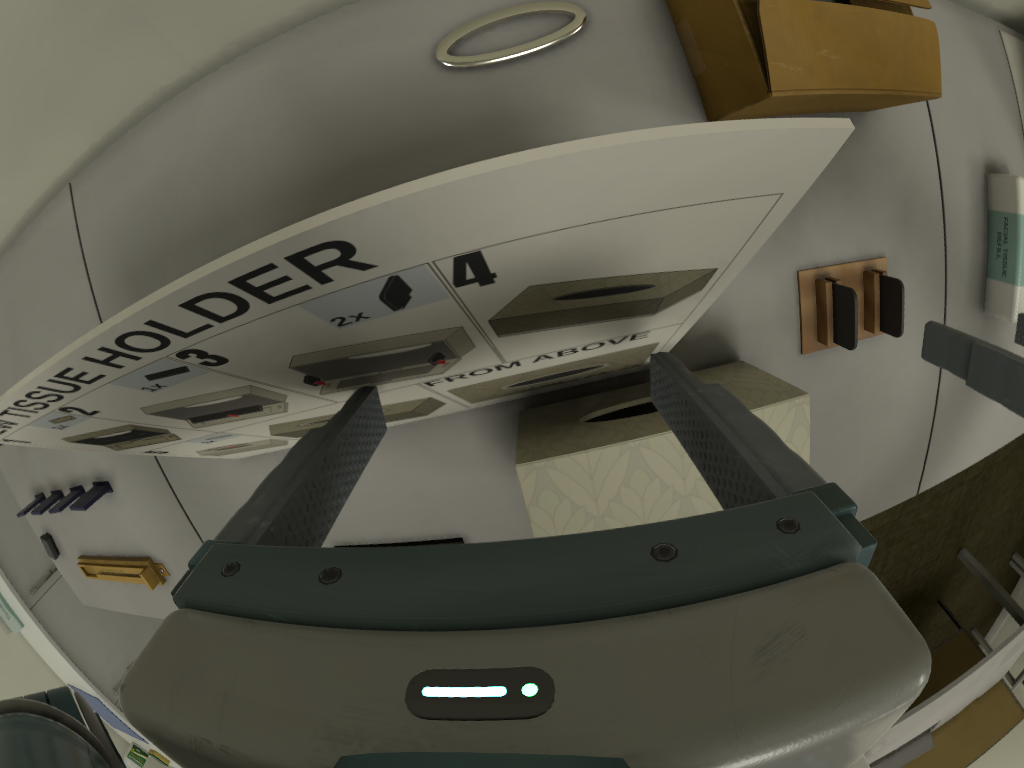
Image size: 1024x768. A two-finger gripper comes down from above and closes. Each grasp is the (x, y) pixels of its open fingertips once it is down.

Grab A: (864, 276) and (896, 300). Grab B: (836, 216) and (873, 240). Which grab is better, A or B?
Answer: A

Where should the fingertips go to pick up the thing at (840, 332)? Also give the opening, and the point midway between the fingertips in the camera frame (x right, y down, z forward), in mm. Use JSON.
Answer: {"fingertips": [[871, 342], [877, 251]], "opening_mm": 87, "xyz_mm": [340, -81, 318]}

